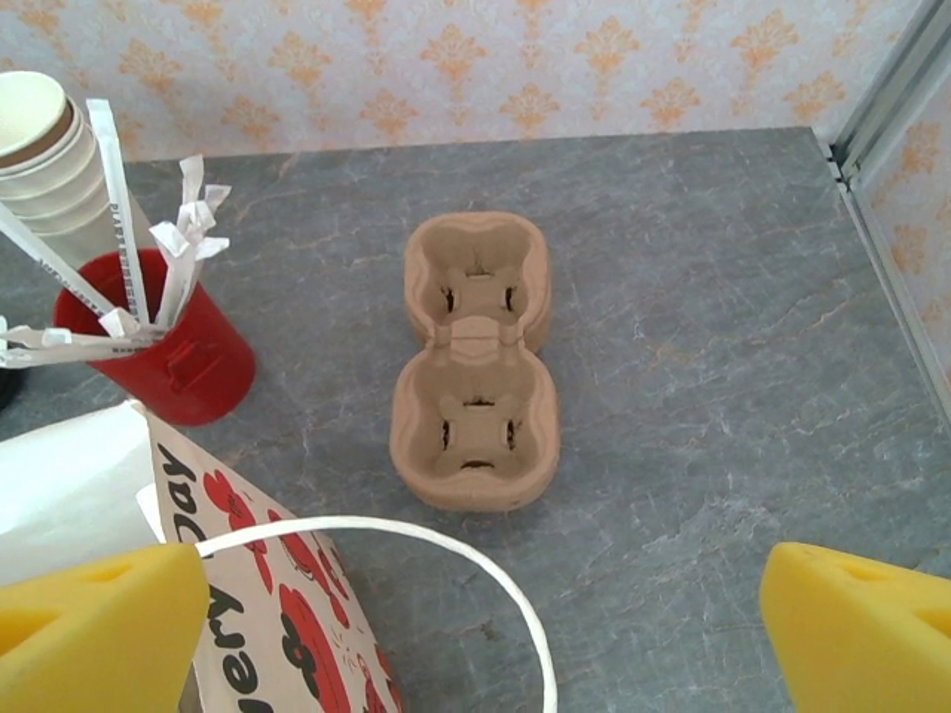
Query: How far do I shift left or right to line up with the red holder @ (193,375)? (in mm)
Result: left 207 mm
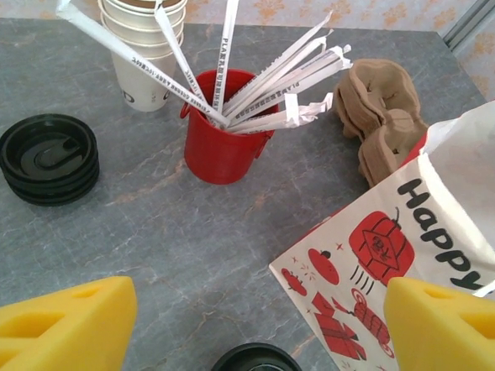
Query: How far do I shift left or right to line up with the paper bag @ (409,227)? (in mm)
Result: right 87 mm
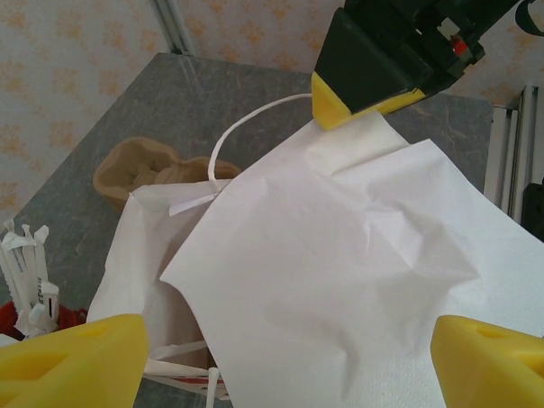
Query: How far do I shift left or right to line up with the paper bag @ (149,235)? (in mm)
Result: left 102 mm
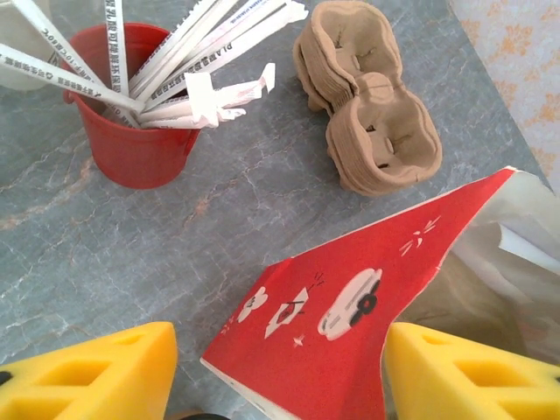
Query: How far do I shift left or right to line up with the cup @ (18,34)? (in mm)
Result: left 204 mm
